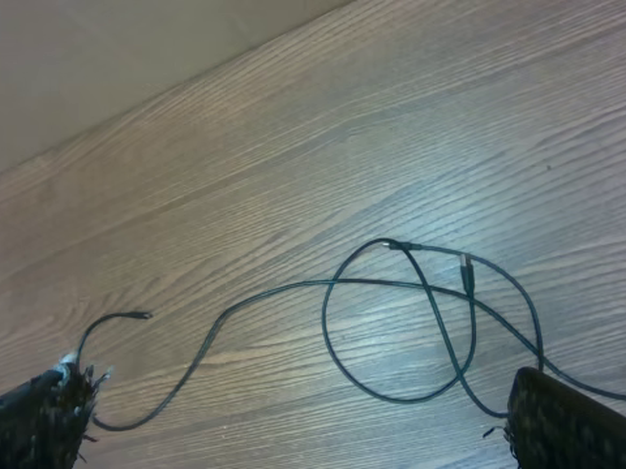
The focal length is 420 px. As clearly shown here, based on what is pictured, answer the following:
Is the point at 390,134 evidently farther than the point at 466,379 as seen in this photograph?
Yes

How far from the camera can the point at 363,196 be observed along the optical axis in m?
0.496

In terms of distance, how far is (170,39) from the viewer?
519 mm

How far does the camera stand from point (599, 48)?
443 millimetres

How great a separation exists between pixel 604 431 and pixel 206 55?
1.954ft

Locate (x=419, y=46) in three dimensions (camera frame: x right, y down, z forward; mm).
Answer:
(126, -224, 502)

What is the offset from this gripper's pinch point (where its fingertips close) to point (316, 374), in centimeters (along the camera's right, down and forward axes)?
(0.5, 12.5, 38.8)

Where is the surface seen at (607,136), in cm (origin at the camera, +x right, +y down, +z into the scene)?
(29.8, -10.0, 43.0)

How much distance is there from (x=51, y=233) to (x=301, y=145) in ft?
1.348

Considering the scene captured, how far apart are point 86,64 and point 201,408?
451 millimetres

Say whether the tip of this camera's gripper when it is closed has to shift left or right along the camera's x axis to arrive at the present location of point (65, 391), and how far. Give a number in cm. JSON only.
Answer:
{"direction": "left", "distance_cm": 4.9}

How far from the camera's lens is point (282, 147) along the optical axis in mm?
536

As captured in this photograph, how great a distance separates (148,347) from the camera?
1.813ft

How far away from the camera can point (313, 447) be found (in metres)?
0.472

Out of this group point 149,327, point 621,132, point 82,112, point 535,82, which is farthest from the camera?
point 82,112

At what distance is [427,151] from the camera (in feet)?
1.580

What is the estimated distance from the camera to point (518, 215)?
0.444m

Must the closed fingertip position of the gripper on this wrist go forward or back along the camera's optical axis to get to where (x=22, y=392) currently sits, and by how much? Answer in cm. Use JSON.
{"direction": "back", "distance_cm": 2.0}

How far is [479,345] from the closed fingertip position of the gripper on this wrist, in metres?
0.392

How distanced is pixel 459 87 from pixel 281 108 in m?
0.218

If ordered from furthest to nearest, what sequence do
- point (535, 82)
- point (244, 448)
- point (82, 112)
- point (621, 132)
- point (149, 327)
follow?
point (82, 112) > point (149, 327) > point (244, 448) > point (535, 82) > point (621, 132)

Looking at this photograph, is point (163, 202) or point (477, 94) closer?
point (477, 94)

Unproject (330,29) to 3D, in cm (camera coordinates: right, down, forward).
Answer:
(2.2, -26.4, 54.0)

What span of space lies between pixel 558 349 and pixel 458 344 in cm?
9.3

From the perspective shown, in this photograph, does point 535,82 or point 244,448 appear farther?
point 244,448

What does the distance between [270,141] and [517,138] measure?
0.287 m

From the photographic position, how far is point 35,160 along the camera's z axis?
0.662 m
